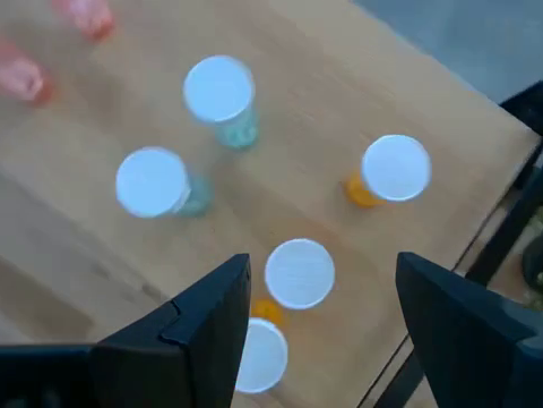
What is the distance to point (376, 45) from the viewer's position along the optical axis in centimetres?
20.5

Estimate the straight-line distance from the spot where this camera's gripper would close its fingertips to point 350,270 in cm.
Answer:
9.6

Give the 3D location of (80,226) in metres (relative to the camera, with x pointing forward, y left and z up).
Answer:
(0.206, 0.104, -0.012)

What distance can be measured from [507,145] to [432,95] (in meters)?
0.051

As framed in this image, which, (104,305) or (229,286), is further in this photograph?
(104,305)

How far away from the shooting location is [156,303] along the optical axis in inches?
13.56

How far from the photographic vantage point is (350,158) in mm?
202

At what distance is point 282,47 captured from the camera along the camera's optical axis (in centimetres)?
20.7

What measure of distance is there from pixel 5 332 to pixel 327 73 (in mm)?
362

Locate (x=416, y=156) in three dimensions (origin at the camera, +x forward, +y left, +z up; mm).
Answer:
(139, -56, 18)

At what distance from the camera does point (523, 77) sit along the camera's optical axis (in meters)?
1.212

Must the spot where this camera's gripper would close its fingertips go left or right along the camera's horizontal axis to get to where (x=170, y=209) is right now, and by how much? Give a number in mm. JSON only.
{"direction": "left", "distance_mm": 56}

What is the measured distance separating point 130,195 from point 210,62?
6.0cm

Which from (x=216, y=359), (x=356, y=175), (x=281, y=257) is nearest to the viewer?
(x=216, y=359)

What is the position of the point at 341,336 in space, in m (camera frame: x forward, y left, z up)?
(0.197, -0.038, -0.072)

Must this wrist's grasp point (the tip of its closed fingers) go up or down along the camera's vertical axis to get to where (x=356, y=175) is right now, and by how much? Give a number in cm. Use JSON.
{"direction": "up", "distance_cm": 3.4}

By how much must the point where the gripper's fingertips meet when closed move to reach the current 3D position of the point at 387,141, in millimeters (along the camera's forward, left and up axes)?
(32, -28, 43)

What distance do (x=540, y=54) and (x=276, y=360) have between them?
1547 mm

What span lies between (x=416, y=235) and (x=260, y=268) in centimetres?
8.8

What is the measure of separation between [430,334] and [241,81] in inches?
4.36

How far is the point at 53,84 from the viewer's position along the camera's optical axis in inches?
8.29

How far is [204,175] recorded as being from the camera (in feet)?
0.671

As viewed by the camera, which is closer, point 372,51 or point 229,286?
point 229,286

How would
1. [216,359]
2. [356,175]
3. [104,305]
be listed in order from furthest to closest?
[104,305]
[356,175]
[216,359]

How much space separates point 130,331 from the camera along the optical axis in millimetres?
63

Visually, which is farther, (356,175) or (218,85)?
(356,175)

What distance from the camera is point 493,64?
1216 mm
